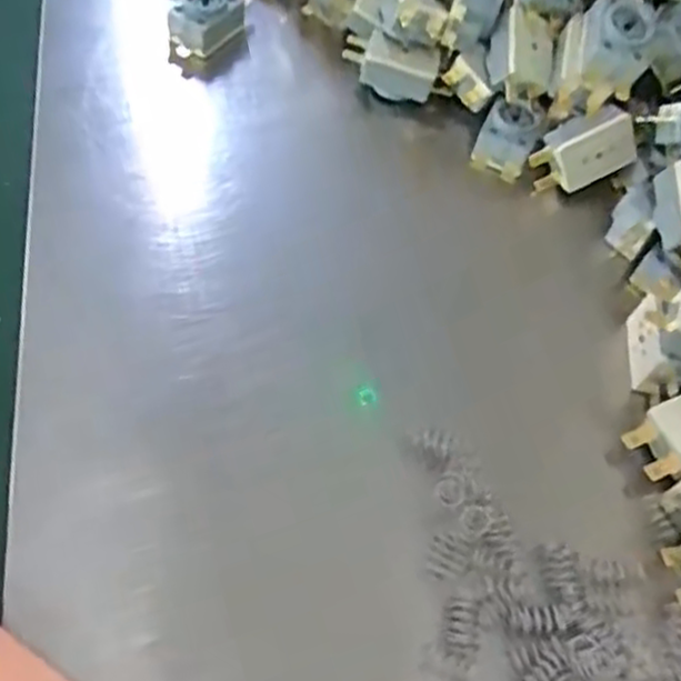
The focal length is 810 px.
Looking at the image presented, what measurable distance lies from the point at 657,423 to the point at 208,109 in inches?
10.40

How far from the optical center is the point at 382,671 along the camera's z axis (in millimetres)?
276

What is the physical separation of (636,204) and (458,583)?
0.20 metres

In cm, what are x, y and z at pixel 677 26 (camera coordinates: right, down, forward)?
(15.8, -14.8, 38.4)

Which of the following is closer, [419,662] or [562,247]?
[419,662]

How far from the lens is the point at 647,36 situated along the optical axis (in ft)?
1.24

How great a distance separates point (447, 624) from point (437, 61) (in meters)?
0.28

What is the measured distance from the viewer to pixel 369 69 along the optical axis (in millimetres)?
417

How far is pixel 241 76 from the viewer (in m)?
0.42

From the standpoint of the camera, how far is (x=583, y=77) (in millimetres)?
388

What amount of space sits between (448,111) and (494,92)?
3.0 cm

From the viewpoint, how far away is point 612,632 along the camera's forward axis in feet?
0.93

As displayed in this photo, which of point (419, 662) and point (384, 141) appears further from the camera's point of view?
point (384, 141)

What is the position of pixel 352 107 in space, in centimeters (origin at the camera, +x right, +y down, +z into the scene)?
(0.6, -12.4, 43.2)

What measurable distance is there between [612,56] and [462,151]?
0.288 feet

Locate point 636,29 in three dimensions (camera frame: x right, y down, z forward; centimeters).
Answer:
(13.5, -14.3, 37.5)

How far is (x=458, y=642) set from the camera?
0.913 feet

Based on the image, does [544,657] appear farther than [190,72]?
No

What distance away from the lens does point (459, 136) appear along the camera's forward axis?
1.412 ft

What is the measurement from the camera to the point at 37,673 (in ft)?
0.77

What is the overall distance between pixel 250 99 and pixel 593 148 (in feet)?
0.56
